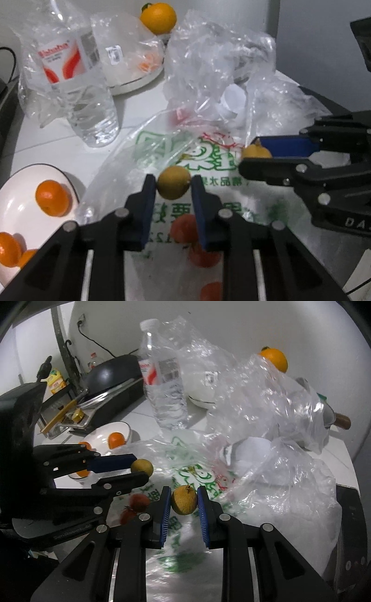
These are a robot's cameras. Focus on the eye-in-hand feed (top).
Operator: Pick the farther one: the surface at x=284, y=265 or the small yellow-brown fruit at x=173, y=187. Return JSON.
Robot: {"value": "small yellow-brown fruit at x=173, y=187"}
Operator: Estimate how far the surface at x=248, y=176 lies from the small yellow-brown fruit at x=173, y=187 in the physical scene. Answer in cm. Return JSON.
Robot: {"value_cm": 5.4}
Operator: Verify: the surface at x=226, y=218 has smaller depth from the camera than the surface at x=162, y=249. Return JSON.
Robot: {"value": true}
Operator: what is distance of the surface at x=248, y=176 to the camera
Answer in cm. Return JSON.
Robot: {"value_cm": 12.0}
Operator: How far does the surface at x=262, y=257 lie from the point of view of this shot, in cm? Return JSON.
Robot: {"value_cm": 6.4}
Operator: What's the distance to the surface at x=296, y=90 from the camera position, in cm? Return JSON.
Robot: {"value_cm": 20.0}
